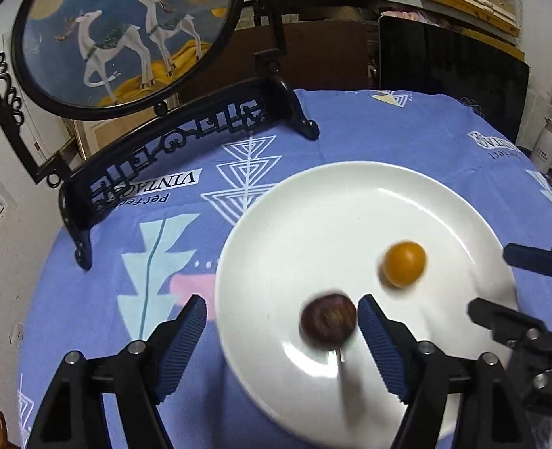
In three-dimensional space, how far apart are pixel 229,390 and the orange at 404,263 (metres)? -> 0.162
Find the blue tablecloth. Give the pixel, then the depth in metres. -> 87,293, 0.222 meters
